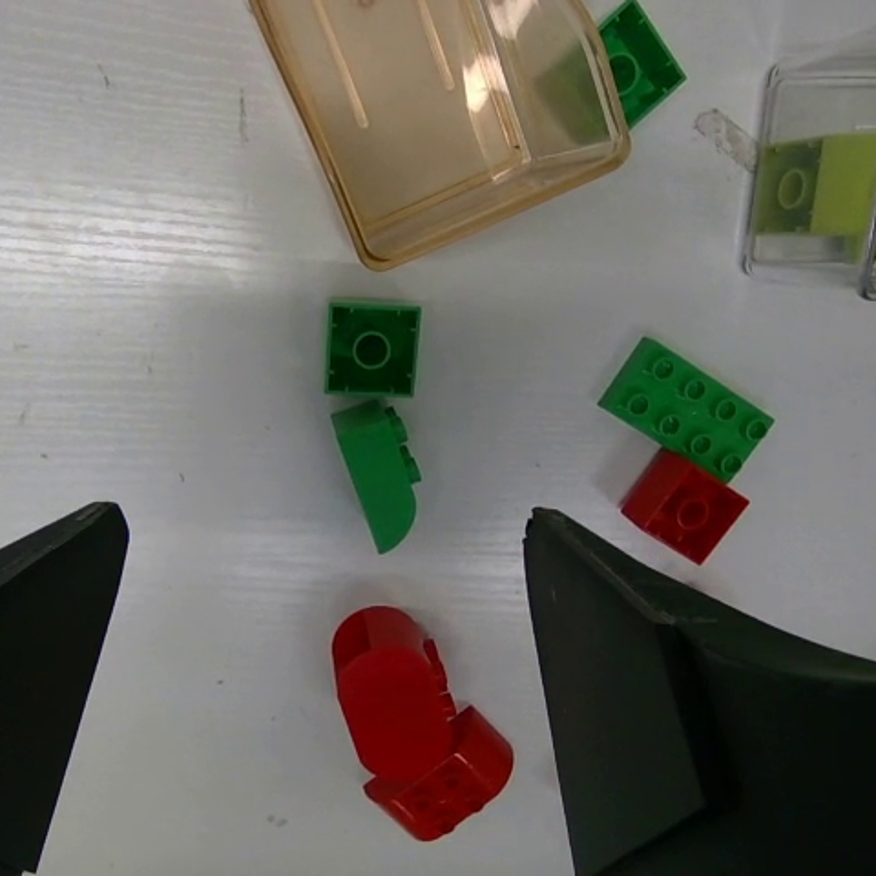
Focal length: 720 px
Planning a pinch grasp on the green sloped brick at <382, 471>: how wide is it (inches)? 0.9 inches
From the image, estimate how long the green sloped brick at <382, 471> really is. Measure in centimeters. 4.9 centimeters
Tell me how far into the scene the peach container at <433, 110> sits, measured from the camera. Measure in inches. 9.6 inches
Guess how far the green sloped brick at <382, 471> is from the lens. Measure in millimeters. 248 millimeters
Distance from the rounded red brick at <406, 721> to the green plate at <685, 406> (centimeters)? 16.3 centimeters
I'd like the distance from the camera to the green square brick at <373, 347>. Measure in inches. 9.7 inches
